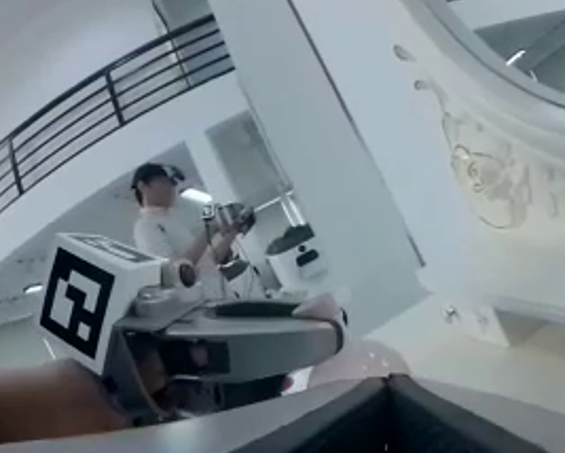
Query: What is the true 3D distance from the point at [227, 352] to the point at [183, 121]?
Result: 337.3 centimeters
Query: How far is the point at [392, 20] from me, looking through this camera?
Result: 38.0 centimeters
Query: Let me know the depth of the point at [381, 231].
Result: 94.8 centimeters
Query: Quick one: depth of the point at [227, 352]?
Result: 18.2 centimeters
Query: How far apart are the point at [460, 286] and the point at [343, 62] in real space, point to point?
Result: 69.2 centimeters
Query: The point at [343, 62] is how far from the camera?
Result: 79.1 centimeters
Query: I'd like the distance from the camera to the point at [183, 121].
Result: 321.8 centimeters
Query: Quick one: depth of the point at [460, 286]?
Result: 33.2 centimeters
